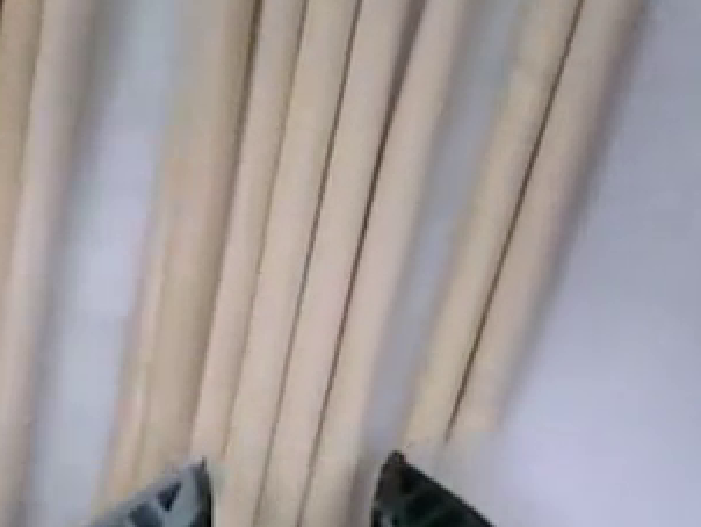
**What's the z-distance of the spot at pixel x=110, y=258 from the camera?**
134 mm

**What depth does the camera see the spot at pixel x=416, y=282 at?**
132 mm

**What distance separates the spot at pixel x=660, y=186 from the camera?**
128 mm

